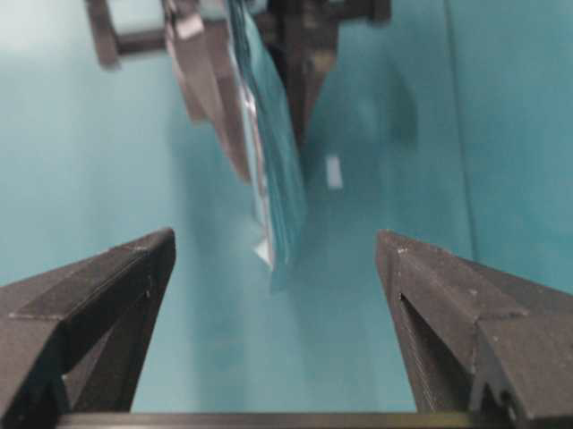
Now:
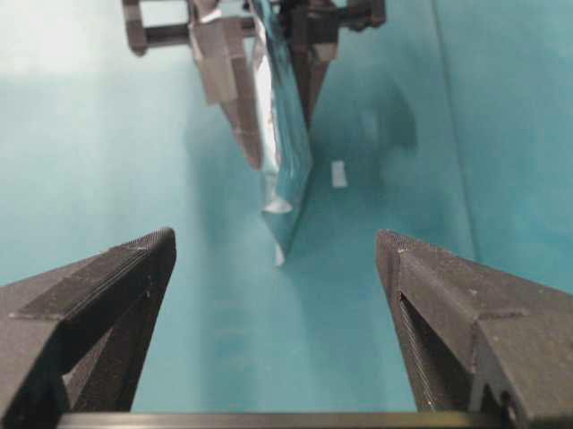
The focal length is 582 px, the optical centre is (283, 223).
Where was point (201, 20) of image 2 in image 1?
[180, 32]
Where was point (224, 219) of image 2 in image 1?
[213, 224]
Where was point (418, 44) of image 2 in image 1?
[422, 19]
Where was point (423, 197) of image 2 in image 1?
[422, 195]
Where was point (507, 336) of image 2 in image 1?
on the gripper
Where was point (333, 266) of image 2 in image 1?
[328, 272]
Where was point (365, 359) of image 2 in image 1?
[360, 366]
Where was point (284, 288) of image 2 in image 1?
[277, 296]
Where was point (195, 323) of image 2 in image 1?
[186, 334]
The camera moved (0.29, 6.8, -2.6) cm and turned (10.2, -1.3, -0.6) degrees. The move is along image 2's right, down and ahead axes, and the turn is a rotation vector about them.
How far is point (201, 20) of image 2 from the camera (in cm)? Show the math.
In image 1: (180, 32)
Lens distortion: small
Without the rotation = (180, 32) rotated by (-10.2, 1.3, 0.6) degrees = (199, 141)
Shift in y = 141 − 20 = 121 px
Pixels from centre = 141 − 223 = -82 px
Depth = (focal length × move down − pixels from centre × move ahead) ÷ shift = (582 × 6.8 − (-82) × (-2.6)) ÷ 121 = (3957.6 − 213.2) ÷ 121 = 3744.4 ÷ 121 = 30.9 cm
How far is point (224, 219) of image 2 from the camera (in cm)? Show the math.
In image 1: (213, 224)
Lens distortion: small
Without the rotation = (213, 224) rotated by (-10.2, 1.3, 0.6) degrees = (225, 328)
Shift in y = 328 − 219 = 109 px
Pixels from centre = 328 − 223 = 105 px
Depth = (focal length × move down − pixels from centre × move ahead) ÷ shift = (582 × 6.8 − 105 × (-2.6)) ÷ 109 = (3957.6 − (-273)) ÷ 109 = 4230.6 ÷ 109 = 38.8 cm
